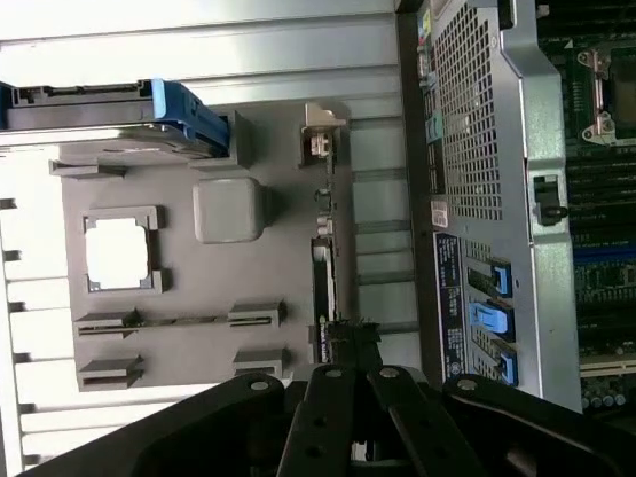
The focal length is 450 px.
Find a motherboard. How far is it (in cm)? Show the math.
Location: (627, 84)
Opposite edges: (617, 36), (634, 397)
Span in pixels = √((634 − 617)² + (397 − 36)²) = 361 px
Real span ≈ 26.6 cm
Depth = focal length × real span / span in pixels = 450 × 26.6 / 361 = 33.2 cm
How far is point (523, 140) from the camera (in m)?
0.18
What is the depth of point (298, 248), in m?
0.34
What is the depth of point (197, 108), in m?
0.22
